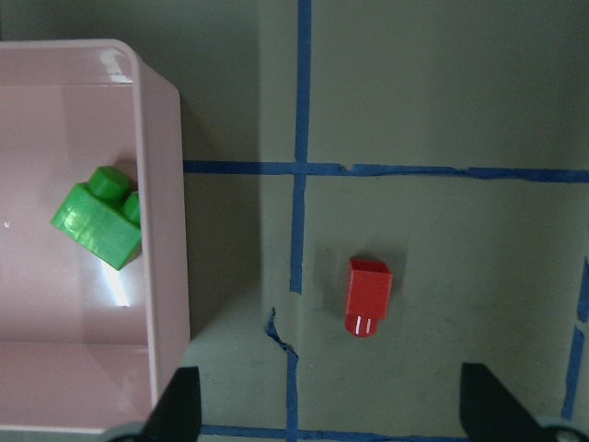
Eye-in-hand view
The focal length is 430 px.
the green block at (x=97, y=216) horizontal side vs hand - left
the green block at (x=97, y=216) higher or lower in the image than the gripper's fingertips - higher
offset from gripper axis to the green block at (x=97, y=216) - 16.0 centimeters left, 4.7 centimeters up
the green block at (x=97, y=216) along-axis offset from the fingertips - 15.9 centimeters
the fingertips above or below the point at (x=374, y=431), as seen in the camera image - above
